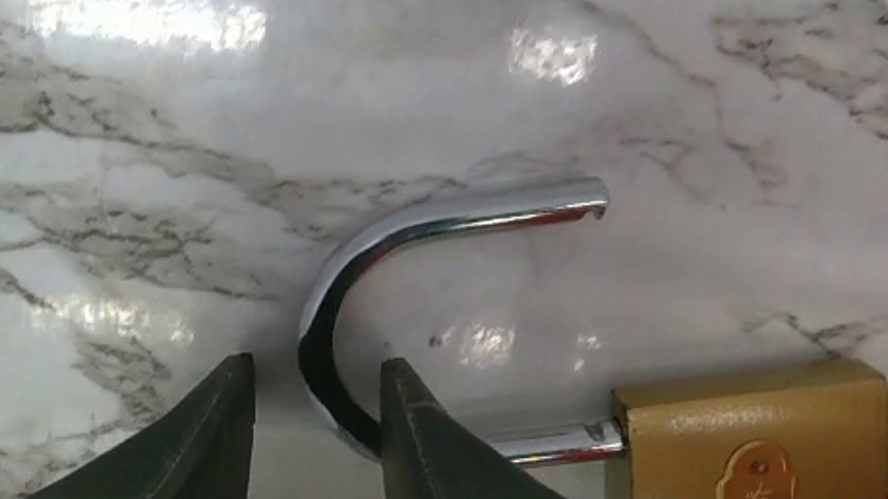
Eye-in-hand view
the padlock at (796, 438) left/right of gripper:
Right.
